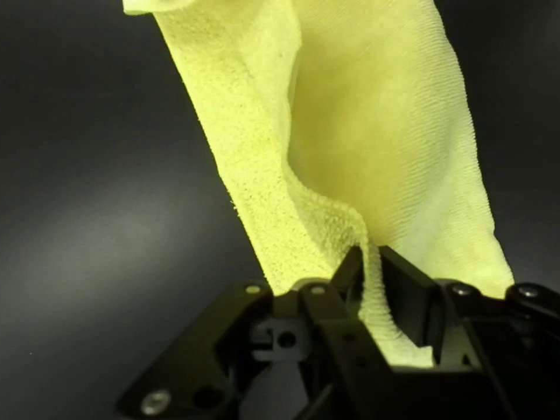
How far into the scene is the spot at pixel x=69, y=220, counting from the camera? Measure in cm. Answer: 34.3 cm.
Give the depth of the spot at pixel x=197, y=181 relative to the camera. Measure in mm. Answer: 306 mm.
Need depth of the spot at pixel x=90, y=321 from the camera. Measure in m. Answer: 0.362 m.
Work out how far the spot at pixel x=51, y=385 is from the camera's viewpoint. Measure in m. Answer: 0.388 m.
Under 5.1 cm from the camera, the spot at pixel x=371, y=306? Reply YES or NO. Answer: NO.
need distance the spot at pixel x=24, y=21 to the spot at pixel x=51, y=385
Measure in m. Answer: 0.303 m.
